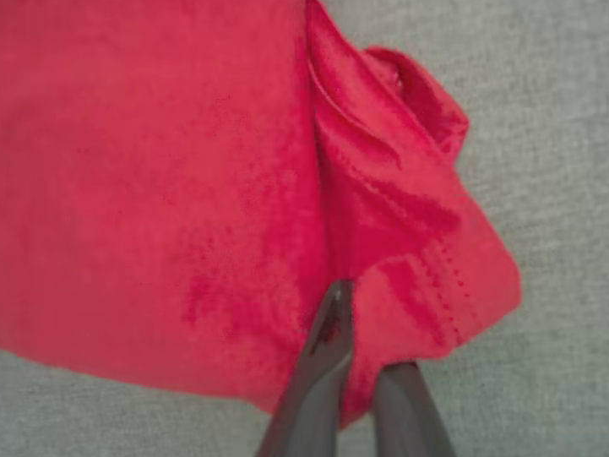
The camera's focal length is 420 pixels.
Guess how far the spot at pixel column 434, row 48 is from the lens. around 111 mm
What's the depth to the garment at column 96, row 180? around 129 mm
Please compute the straight-line distance between the garment at column 96, row 180 and the spot at pixel column 184, row 187. around 29 mm
How far away does the spot at pixel column 184, row 187 sit from the point where this was shot? around 121 mm
What is the distance between the camera and the spot at pixel column 537, row 105? around 102 mm
